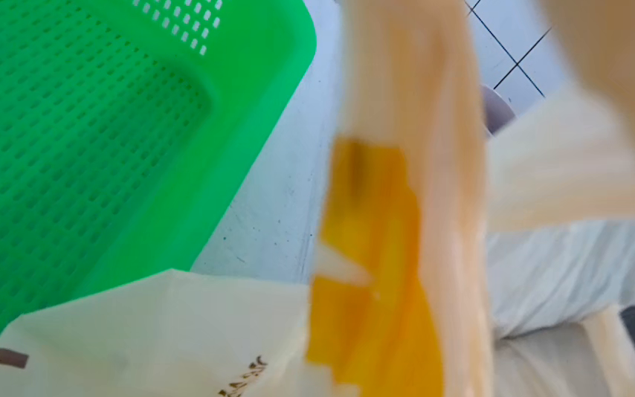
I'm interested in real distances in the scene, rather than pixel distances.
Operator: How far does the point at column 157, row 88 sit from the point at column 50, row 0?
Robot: 0.079 m
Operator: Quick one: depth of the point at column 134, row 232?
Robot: 0.345 m
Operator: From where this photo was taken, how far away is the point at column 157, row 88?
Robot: 0.419 m
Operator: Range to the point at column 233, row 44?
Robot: 0.427 m
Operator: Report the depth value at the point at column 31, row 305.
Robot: 0.298 m
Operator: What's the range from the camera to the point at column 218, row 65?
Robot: 0.436 m
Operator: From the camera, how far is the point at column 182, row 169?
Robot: 0.388 m
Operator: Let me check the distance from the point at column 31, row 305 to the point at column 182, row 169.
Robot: 0.127 m
